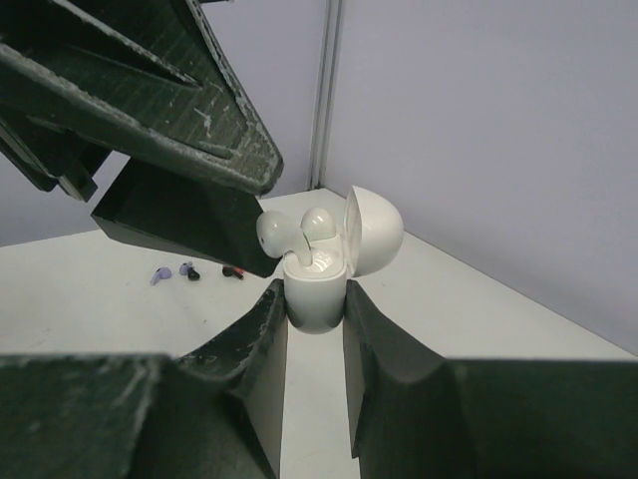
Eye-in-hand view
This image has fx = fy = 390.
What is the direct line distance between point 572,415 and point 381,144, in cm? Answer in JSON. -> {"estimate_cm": 78.9}
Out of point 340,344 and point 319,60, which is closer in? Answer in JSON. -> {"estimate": "point 340,344"}
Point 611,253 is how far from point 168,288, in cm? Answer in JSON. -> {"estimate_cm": 59.1}
